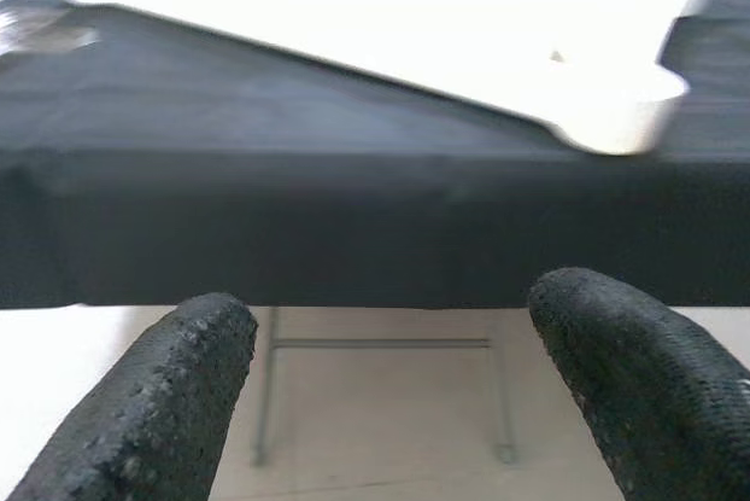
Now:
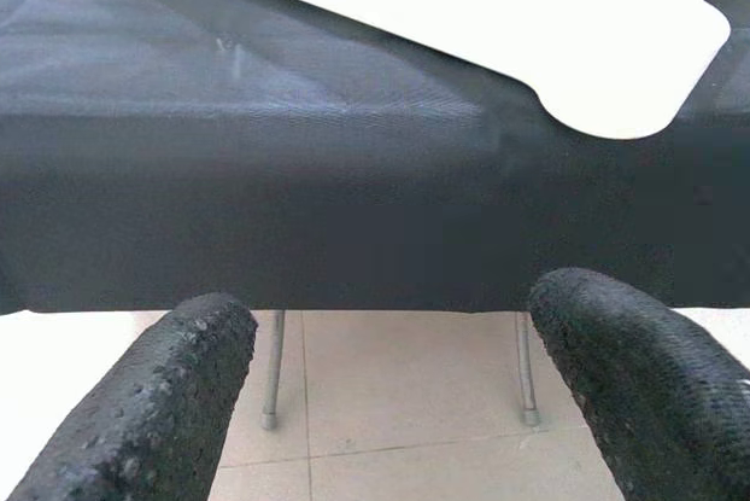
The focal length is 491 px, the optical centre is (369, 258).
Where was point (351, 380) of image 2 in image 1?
[337, 419]
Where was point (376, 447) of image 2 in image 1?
[360, 482]
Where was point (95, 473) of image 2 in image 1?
on the gripper
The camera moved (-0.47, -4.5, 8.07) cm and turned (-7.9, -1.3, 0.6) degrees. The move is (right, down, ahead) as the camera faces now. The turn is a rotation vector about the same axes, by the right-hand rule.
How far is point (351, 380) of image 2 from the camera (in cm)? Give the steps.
In image 1: (337, 419)
Lens distortion: small
With the camera's turn undone = (337, 419) rotated by (7.9, 1.3, -0.6) degrees = (350, 347)
Disparity in y = 347 - 380 = -33 px
Pixels from centre = 347 - 258 = 89 px
Depth = (focal length * move down - pixels from centre * move ahead) / disparity = (491 * (-4.5) - 89 * 8.07) / (-33) = (-2209.5 - 718.23) / (-33) = -2927.73 / (-33) = 88.7 cm
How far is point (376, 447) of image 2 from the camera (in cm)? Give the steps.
In image 1: (360, 482)
Lens distortion: small
With the camera's turn undone = (360, 482) rotated by (7.9, 1.3, -0.6) degrees = (373, 405)
Disparity in y = 405 - 447 = -42 px
Pixels from centre = 405 - 258 = 147 px
Depth = (focal length * move down - pixels from centre * move ahead) / disparity = (491 * (-4.5) - 147 * 8.07) / (-42) = (-2209.5 - 1186.29) / (-42) = -3395.79 / (-42) = 80.9 cm
